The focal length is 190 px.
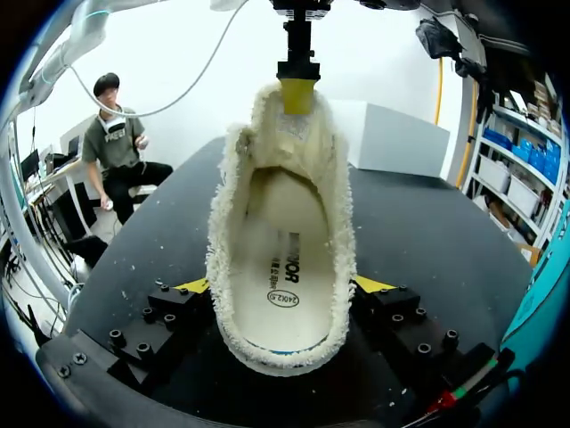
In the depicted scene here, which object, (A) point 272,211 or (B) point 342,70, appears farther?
(B) point 342,70

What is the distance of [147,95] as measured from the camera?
1012 mm

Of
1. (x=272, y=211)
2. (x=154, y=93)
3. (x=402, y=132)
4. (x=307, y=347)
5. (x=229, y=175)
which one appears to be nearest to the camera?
(x=307, y=347)

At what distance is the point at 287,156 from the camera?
0.147 m

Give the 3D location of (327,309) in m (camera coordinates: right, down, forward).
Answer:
(0.021, 0.052, 0.089)

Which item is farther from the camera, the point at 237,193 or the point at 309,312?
the point at 237,193

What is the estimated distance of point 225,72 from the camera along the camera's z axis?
1029 millimetres

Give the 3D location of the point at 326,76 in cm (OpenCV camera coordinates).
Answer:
(28.6, -99.1, 110.1)

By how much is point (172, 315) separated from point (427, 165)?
21.42 inches

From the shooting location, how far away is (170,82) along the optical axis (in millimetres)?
995

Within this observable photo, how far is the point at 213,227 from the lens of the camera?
95 millimetres

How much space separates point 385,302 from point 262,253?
0.273 ft

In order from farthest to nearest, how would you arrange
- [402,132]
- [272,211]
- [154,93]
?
[154,93] > [402,132] > [272,211]

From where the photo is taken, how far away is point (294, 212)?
14.7cm

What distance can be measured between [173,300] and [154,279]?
0.084 meters

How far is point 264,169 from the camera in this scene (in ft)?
0.509

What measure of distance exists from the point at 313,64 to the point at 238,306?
134mm

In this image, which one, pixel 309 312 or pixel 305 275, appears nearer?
pixel 309 312

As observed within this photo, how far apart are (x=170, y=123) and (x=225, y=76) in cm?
57.9

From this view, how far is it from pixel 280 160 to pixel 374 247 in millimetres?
123

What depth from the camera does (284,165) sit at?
152 mm

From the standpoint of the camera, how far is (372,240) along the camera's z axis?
181mm

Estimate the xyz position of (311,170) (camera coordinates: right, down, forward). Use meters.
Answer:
(0.019, -0.032, 0.145)
